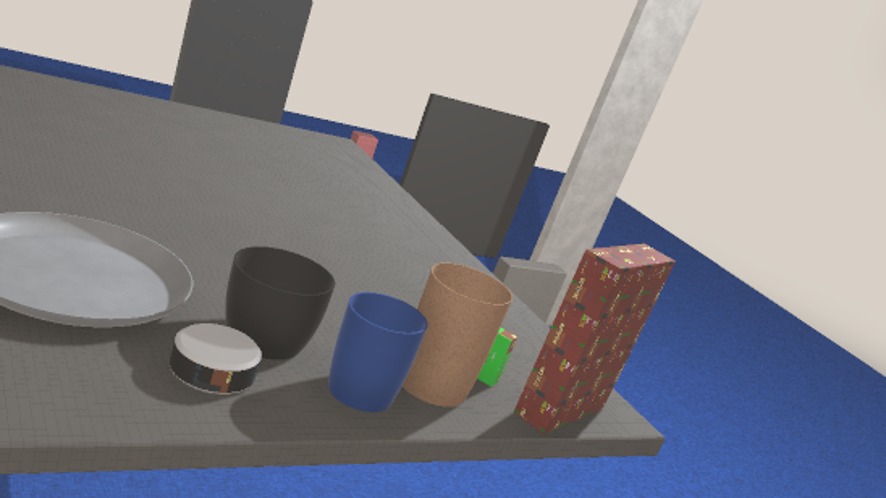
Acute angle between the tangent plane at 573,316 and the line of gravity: 0°
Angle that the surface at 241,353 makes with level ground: 0°
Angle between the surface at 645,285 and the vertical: 0°
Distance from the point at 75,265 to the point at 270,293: 24.3cm
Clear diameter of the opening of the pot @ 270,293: 10.7cm
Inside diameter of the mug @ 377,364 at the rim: 8.1cm
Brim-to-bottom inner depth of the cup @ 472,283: 13.1cm
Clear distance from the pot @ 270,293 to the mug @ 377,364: 2.9cm
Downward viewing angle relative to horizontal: 18°
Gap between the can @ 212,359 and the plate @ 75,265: 3.8cm
